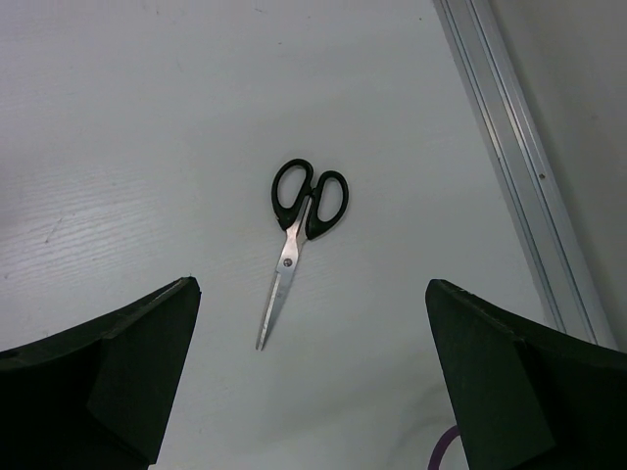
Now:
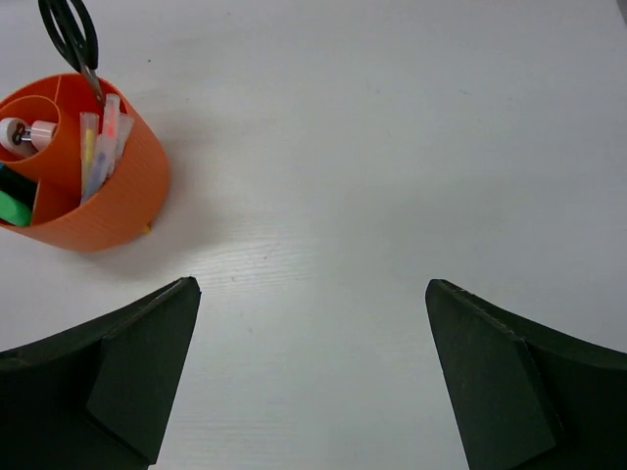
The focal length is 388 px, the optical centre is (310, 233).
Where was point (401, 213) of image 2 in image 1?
[207, 162]
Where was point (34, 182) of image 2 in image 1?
out of view
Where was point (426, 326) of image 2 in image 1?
[252, 280]
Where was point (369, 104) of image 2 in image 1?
[150, 30]
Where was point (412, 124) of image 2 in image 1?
[206, 54]
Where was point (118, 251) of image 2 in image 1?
out of view
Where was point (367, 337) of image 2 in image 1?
hidden
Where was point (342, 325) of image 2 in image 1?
hidden
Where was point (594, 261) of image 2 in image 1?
[399, 184]
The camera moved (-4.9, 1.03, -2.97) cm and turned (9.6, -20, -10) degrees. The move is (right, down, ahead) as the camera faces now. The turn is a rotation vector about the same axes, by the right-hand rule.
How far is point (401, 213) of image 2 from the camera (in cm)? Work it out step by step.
Same point in image 1: (207, 162)
Lens distortion: small
Without the rotation = (207, 162) rotated by (-9.6, 20, 10) degrees = (353, 225)
Shift in x = 353 − 401 = -48 px
Pixels from centre = 353 − 310 = 43 px
Depth = (focal length × move right − pixels from centre × move ahead) ÷ shift = (388 × (-4.9) − 43 × (-2.97)) ÷ (-48) = (-1901.2 − (-127.71)) ÷ (-48) = -1773.49 ÷ (-48) = 36.9 cm
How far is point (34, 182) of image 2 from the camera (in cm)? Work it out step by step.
Same point in image 1: out of view, so can't triangulate
Depth ≈ 31.2 cm
